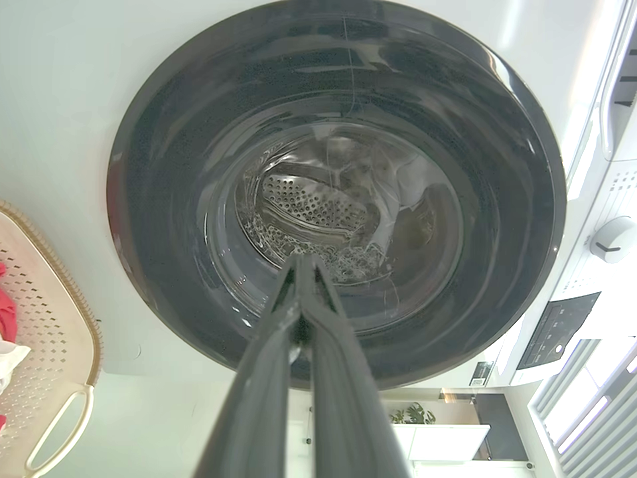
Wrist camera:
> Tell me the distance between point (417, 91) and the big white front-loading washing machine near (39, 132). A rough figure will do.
Roughly 387 millimetres.
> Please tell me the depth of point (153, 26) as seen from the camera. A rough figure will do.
Roughly 272 millimetres.
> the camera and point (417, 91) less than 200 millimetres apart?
No.
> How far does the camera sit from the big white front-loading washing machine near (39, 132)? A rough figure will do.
Roughly 330 millimetres.
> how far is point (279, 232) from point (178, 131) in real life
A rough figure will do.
Roughly 183 millimetres.
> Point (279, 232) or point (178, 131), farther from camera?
Point (279, 232).
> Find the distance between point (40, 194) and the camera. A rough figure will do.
Roughly 374 millimetres.
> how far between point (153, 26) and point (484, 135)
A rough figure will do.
Roughly 299 millimetres.
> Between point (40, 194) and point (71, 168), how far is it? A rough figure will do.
Roughly 71 millimetres.
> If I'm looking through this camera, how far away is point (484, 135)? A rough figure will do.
Roughly 287 millimetres.
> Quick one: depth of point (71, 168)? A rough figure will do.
Roughly 351 millimetres.
